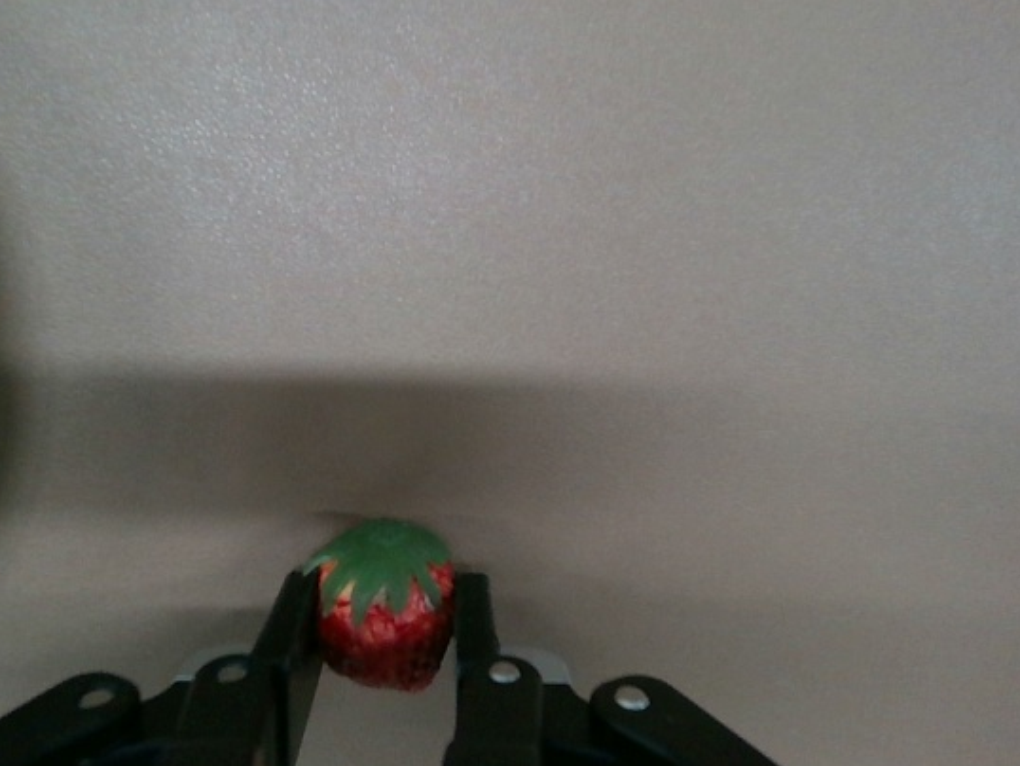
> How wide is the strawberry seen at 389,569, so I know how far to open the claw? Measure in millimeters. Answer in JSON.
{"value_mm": 26}
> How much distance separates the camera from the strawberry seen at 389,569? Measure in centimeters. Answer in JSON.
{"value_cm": 15}
